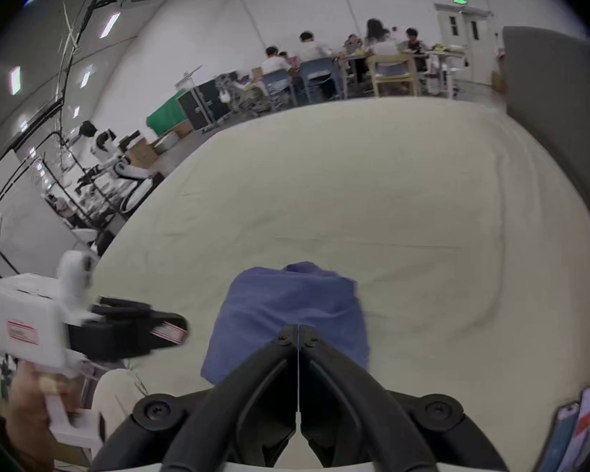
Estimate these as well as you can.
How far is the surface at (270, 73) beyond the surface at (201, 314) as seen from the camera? 2.21 m
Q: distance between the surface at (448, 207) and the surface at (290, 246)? 0.33 m
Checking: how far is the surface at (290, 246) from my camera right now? 0.39 m
